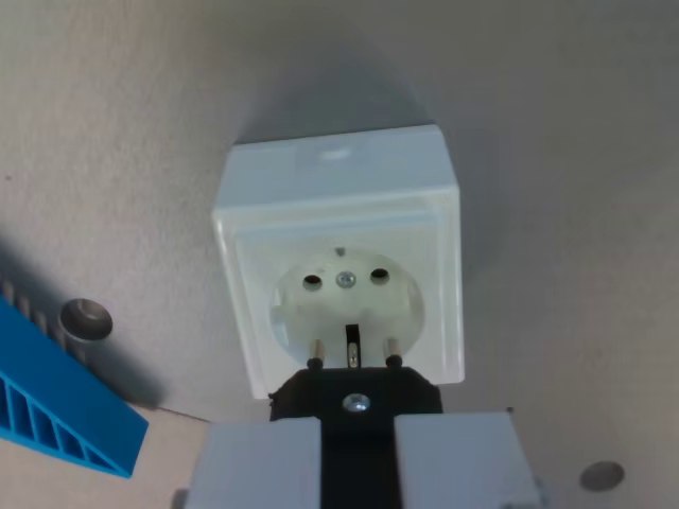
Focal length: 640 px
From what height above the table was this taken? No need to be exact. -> 18 cm
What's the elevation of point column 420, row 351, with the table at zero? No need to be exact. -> 5 cm
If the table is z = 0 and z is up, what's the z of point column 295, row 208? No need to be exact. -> 5 cm
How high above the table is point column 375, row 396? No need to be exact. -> 10 cm
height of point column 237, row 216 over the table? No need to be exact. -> 5 cm
